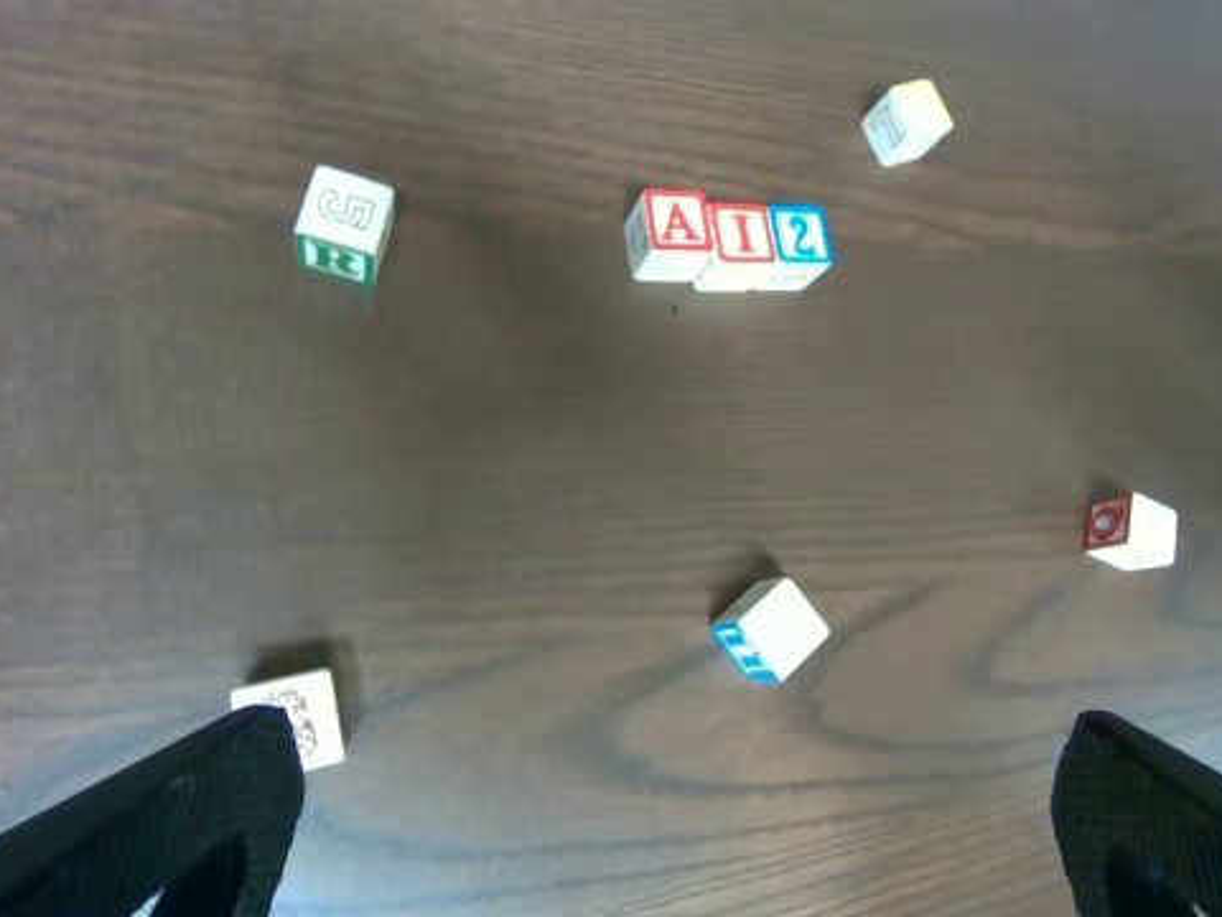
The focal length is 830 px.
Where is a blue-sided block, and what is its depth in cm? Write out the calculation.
Location: (803, 238)
Opposite edges: (798, 205), (798, 289)
Apparent span = 289 − 205 = 84 px
Actual span ≈ 3.9 cm
Distance = focal length × actual span ÷ apparent span = 830 × 3.9 ÷ 84 = 38.5 cm
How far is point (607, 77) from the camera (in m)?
0.404
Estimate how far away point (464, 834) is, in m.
0.301
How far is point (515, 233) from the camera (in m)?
0.367
